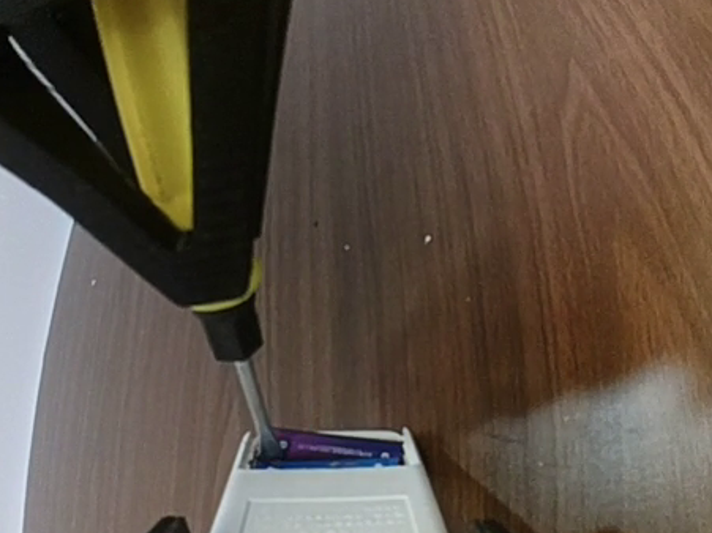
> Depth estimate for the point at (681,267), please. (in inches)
The camera is 4.9 in from the point at (681,267).
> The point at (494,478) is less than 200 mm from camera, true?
Yes
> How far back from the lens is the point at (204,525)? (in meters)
That's 0.228 m.
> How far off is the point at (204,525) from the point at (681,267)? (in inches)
~9.0 in
